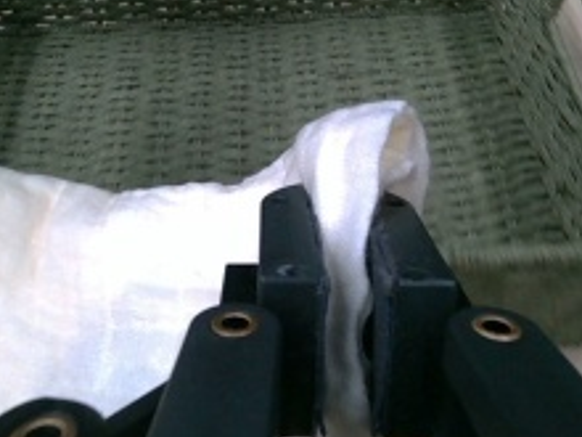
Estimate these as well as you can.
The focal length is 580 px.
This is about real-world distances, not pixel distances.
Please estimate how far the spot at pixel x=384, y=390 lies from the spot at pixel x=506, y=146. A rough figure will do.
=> The distance of the spot at pixel x=384, y=390 from the spot at pixel x=506, y=146 is about 13 in.
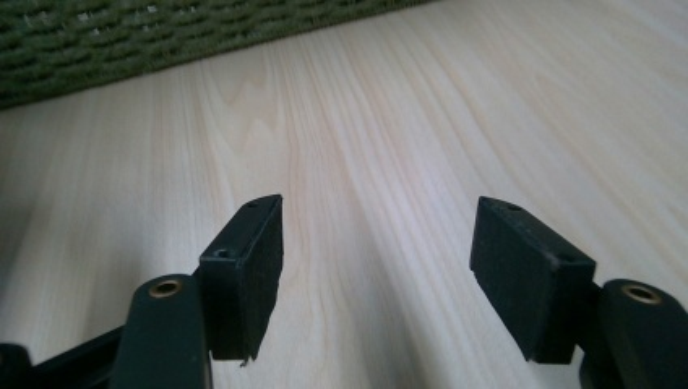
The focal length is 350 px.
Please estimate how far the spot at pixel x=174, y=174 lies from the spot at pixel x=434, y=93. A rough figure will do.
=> The distance of the spot at pixel x=174, y=174 from the spot at pixel x=434, y=93 is about 6 in.
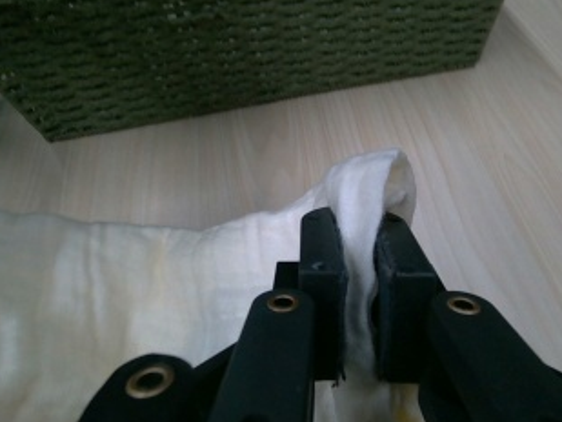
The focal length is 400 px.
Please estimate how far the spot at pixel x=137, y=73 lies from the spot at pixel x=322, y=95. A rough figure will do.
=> The distance of the spot at pixel x=137, y=73 from the spot at pixel x=322, y=95 is about 6 in.
